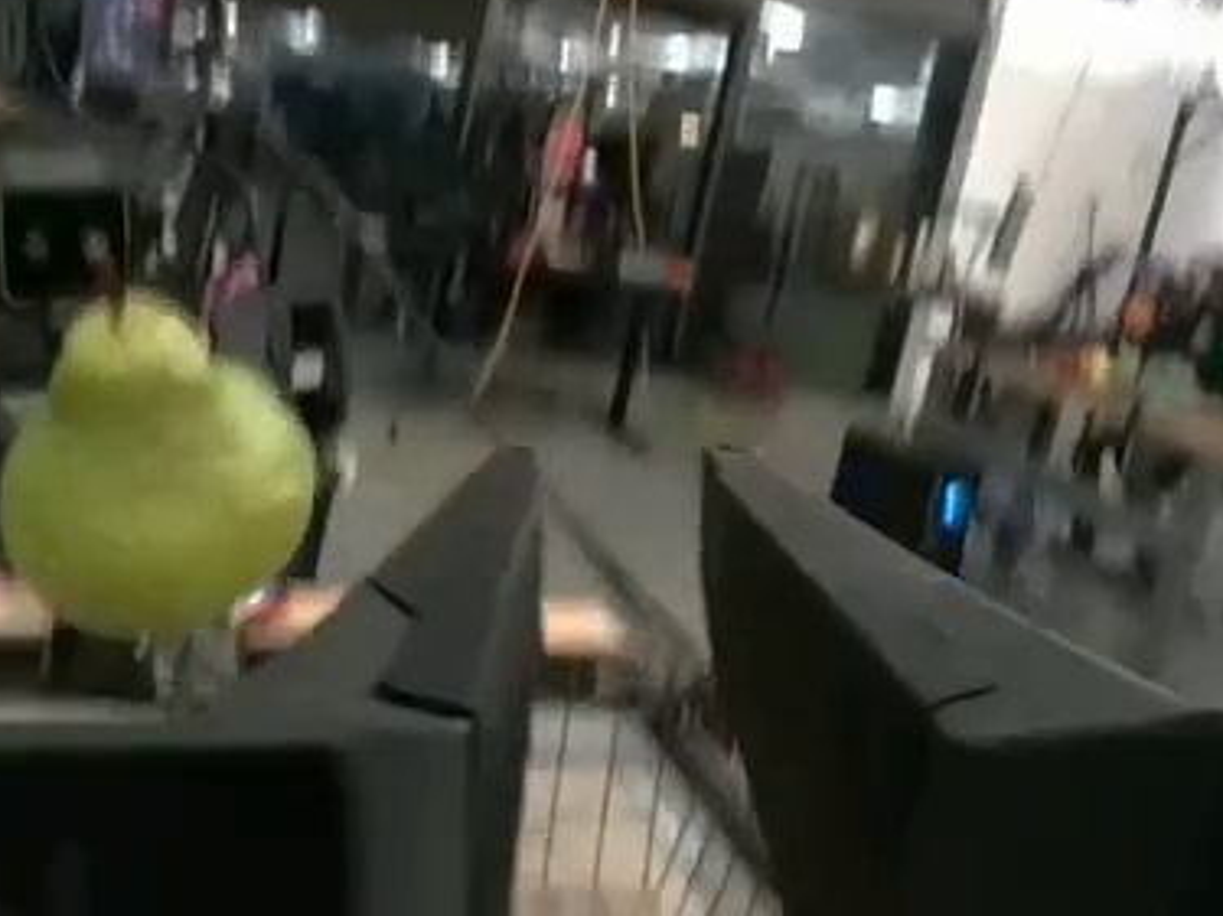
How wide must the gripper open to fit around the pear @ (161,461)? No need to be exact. 70 mm.
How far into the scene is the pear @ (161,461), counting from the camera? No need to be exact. 251 mm.
